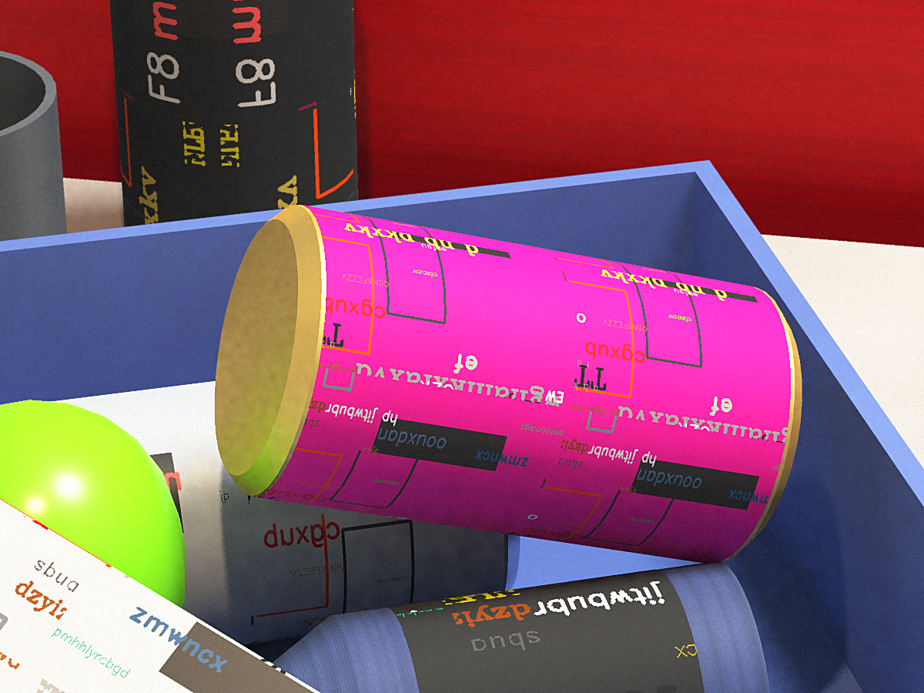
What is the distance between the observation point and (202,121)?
925 millimetres

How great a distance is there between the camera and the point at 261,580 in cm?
76.7

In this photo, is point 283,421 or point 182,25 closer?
point 283,421

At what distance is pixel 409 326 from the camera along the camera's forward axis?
0.688 m

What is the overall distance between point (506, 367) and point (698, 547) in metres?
0.071

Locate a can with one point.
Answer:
[504, 388]

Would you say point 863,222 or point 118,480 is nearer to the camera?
point 118,480

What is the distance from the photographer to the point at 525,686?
700mm

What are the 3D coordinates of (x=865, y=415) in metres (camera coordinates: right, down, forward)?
(0.096, 0.016, 0.758)

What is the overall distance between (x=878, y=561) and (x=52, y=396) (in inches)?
9.27

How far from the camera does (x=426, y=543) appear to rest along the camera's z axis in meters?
0.774

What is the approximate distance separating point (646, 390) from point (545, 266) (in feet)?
0.119

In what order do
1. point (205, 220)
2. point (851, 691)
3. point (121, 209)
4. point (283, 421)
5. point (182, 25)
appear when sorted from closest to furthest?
1. point (283, 421)
2. point (851, 691)
3. point (205, 220)
4. point (182, 25)
5. point (121, 209)

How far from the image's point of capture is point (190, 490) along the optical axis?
761mm

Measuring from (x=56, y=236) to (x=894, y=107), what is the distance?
0.298 metres

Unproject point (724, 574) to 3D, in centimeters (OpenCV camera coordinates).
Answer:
(6.0, 5.2, 72.7)

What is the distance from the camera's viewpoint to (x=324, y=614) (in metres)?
0.780

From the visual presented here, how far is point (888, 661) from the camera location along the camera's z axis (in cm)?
76.1
